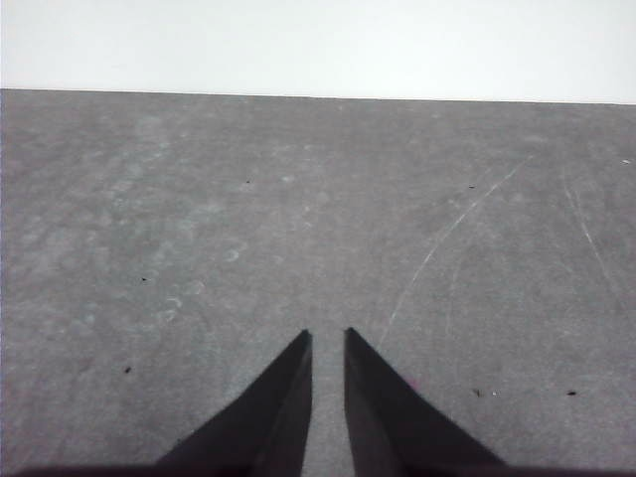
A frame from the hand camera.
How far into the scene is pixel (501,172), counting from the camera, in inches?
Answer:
19.3
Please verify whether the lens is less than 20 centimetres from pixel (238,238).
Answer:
No
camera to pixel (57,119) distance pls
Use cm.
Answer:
58.8
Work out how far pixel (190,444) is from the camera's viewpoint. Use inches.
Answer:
2.8
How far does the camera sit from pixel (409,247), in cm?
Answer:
36.8
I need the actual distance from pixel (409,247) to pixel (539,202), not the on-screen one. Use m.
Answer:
0.160
